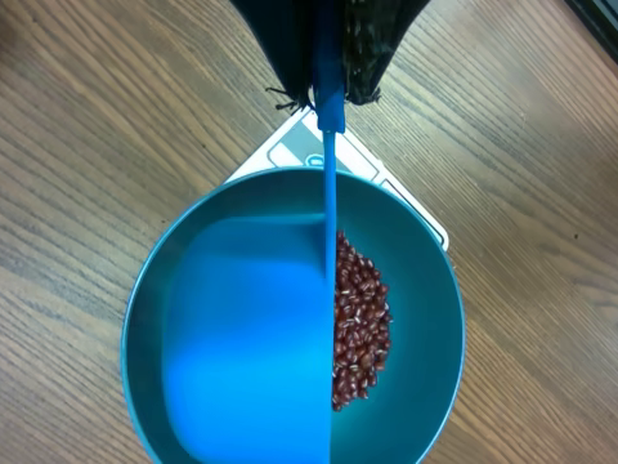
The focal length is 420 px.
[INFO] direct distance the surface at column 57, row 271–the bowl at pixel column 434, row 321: 9.1 inches
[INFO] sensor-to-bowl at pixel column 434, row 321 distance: 9.3 inches
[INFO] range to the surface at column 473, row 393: 13.2 inches
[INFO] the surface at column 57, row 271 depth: 10.3 inches
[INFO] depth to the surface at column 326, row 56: 2.9 inches
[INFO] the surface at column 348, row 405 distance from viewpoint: 10.0 inches
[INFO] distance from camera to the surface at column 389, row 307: 10.4 inches
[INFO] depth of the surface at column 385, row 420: 9.3 inches
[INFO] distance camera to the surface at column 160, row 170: 11.1 inches
